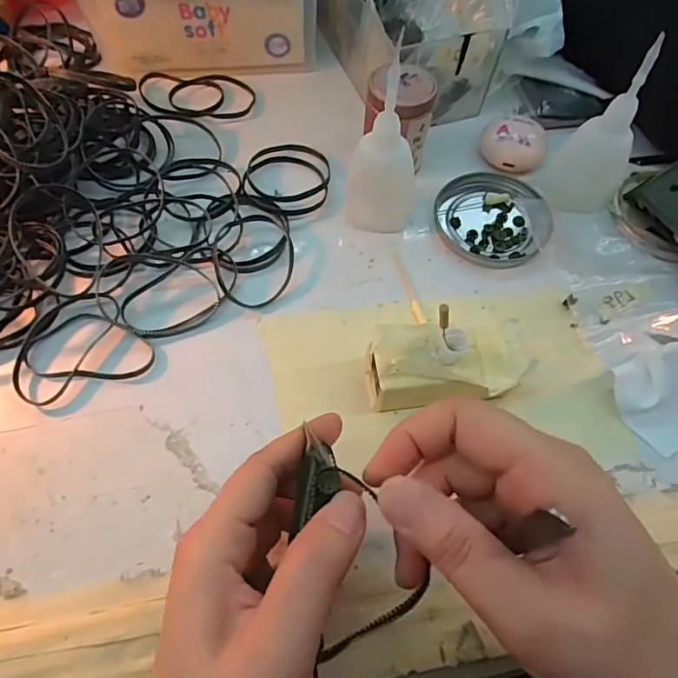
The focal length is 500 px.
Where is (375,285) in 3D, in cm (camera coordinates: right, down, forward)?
(2.4, -3.5, 32.9)

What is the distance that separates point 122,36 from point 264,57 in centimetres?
11.2

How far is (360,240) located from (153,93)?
9.03 inches

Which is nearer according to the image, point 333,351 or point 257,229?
point 333,351

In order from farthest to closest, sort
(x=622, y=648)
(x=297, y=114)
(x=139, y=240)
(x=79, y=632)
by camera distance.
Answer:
1. (x=297, y=114)
2. (x=139, y=240)
3. (x=79, y=632)
4. (x=622, y=648)

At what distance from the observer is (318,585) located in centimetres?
15.8

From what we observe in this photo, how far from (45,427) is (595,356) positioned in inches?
12.58

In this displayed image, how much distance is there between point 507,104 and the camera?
0.411 meters

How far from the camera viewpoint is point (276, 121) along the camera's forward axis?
0.405 meters

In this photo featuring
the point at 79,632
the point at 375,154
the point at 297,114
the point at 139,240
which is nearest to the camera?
the point at 79,632

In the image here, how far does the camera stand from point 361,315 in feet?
1.038

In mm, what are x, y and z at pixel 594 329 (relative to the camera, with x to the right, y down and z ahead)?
(157, -6, 310)

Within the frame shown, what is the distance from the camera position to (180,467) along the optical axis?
26.8cm

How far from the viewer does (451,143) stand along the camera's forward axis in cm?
39.3

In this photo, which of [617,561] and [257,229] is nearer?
[617,561]

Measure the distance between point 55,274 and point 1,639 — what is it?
194 millimetres

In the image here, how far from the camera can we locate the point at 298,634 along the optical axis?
0.497 feet

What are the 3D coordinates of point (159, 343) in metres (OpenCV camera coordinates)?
(-0.107, 0.003, 0.302)

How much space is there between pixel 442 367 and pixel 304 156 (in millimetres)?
204

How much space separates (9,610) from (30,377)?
0.120 meters

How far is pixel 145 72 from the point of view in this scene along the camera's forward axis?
41.8 centimetres

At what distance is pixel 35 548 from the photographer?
0.247m
